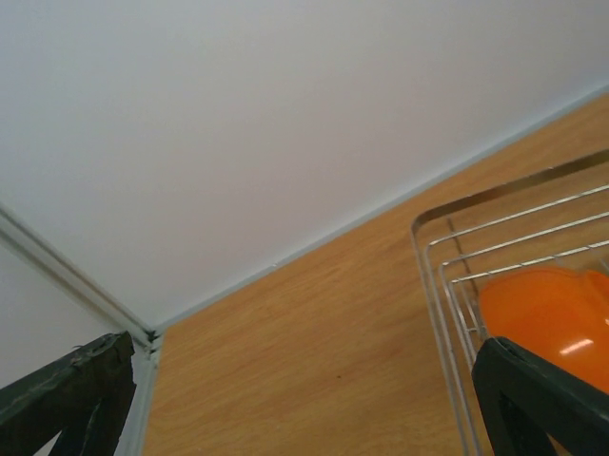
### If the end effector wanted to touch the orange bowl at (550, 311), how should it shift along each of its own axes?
right: 6.2 inches / down: 3.2 inches / forward: 4.8 inches

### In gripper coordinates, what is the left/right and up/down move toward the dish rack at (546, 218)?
right: 10.8 inches / down: 4.1 inches

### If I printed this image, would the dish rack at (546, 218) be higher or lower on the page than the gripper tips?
higher

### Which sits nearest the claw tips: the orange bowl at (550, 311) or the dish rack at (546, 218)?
the orange bowl

